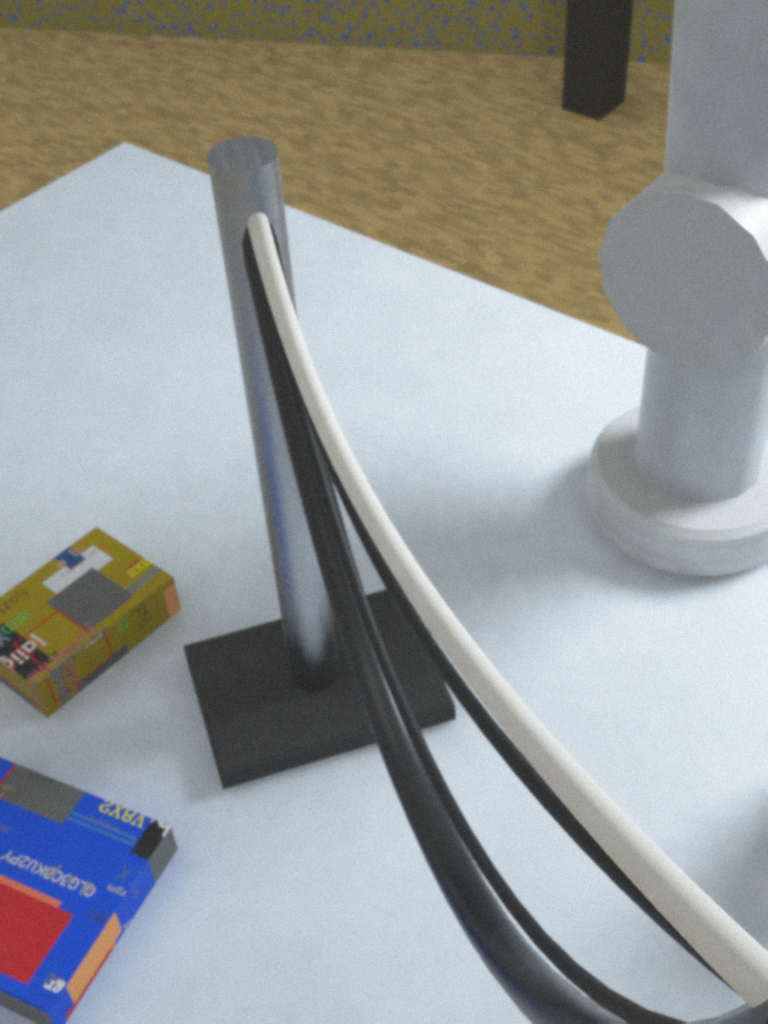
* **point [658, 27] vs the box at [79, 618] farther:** point [658, 27]
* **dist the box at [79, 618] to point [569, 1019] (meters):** 0.43
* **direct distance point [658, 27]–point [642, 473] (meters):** 2.63
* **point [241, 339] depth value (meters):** 0.49
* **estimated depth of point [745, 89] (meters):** 0.53
